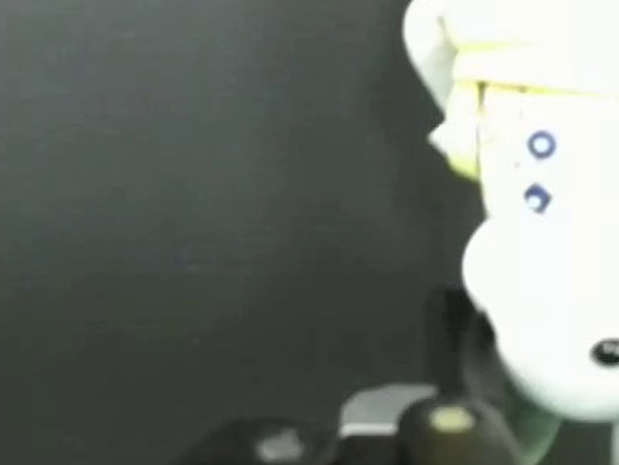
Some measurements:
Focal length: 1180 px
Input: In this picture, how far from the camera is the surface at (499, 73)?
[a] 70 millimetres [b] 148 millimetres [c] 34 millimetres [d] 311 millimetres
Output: b
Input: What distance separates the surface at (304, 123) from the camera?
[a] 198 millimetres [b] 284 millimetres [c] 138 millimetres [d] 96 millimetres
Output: a
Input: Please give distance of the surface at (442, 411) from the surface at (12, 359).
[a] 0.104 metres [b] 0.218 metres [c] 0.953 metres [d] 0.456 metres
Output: a
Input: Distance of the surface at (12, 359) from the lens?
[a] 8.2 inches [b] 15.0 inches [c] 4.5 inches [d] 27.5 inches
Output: a
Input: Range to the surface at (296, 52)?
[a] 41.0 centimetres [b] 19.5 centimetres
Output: b
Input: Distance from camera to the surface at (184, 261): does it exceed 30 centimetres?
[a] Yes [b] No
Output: b
